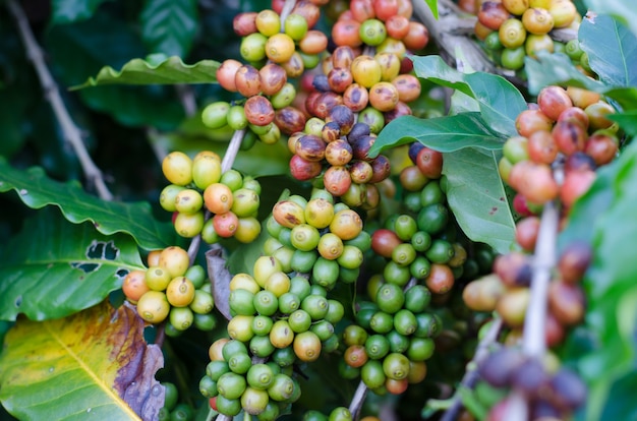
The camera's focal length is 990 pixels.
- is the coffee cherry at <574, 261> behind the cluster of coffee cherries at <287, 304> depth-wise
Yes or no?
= no
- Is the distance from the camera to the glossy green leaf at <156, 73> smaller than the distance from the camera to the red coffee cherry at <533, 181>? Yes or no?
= no
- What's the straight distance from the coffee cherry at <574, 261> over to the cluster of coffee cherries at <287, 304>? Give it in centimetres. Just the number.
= 15.0
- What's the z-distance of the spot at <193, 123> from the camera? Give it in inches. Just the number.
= 25.9
